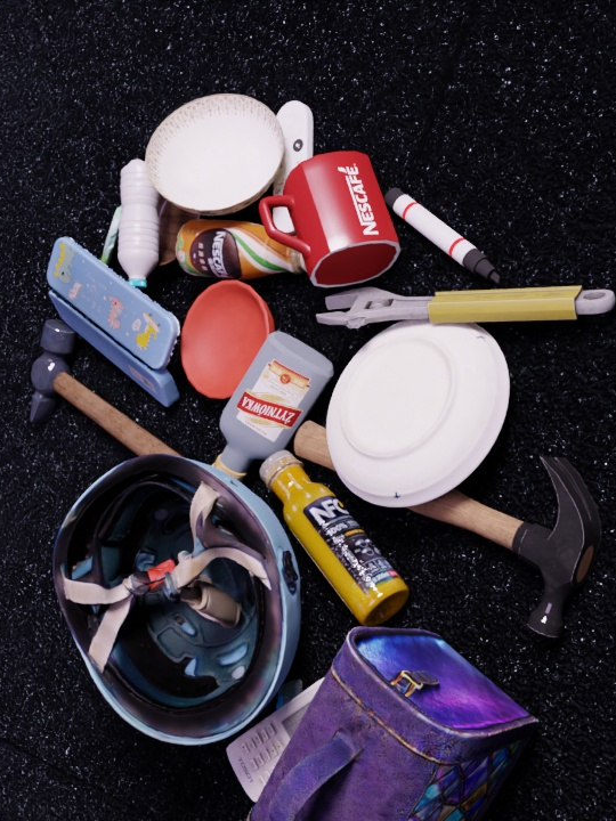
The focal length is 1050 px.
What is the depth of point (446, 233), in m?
0.926
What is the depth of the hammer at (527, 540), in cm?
91.4
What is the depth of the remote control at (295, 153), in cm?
106.1
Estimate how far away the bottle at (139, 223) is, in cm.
113.1
